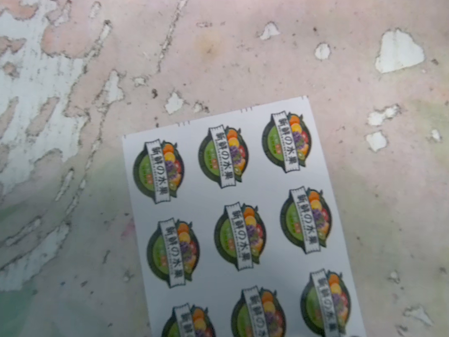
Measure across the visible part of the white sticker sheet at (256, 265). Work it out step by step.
Actual span ≈ 7.3 cm
Edges: (143, 282), (346, 252)
Span in the image = √((346 - 143)² + (282 - 252)²) = 205 px
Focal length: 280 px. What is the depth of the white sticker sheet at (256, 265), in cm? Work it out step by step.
Distance from the camera = focal length · actual span / span in the image = 280 · 7.3 / 205 = 10.0 cm
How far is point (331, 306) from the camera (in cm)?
10.0
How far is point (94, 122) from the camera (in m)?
0.107
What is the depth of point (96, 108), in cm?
10.8
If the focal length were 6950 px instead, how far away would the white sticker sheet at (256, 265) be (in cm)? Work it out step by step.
Distance from the camera = focal length · actual span / span in the image = 6950 · 7.3 / 205 = 247.5 cm
